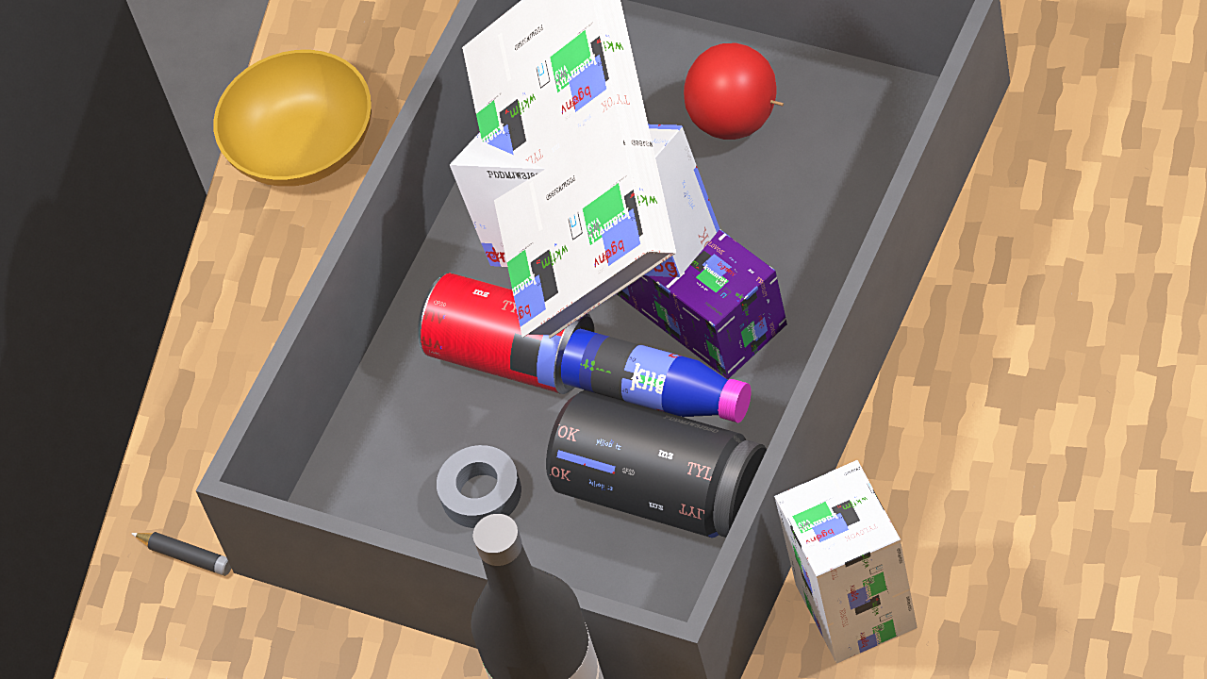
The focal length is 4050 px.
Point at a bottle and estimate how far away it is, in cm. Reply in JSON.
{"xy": [651, 377], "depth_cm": 296.8}
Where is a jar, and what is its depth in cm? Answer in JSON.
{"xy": [651, 463], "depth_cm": 295.1}
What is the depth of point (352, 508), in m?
3.060
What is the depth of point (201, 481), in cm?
295.4
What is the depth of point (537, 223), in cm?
299.4
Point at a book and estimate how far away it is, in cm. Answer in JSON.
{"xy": [586, 148], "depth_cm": 294.9}
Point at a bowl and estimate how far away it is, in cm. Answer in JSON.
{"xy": [293, 117], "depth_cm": 327.5}
